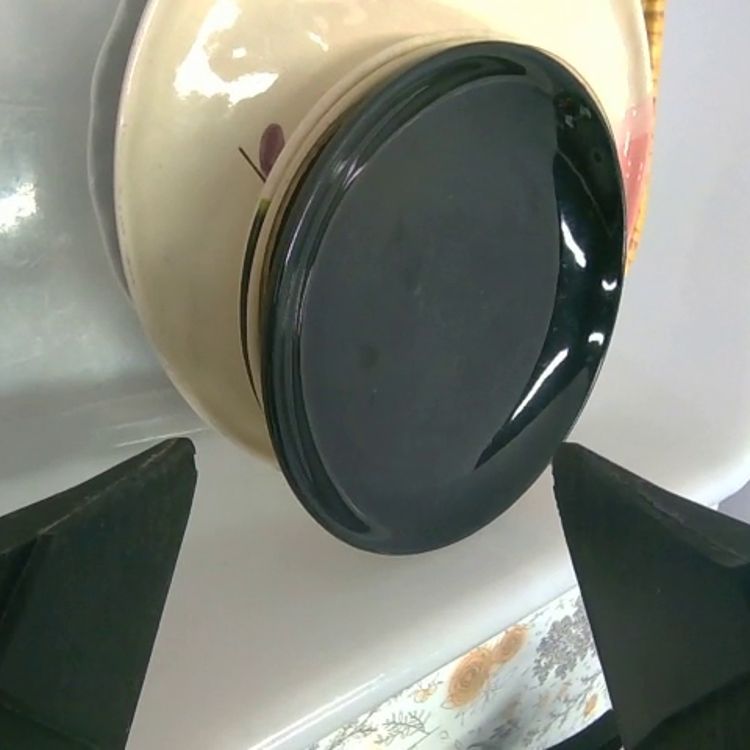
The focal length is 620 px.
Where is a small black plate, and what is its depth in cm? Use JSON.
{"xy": [444, 280], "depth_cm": 18.1}
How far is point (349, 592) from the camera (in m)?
0.182
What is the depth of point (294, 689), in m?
0.150
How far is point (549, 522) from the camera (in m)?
0.225
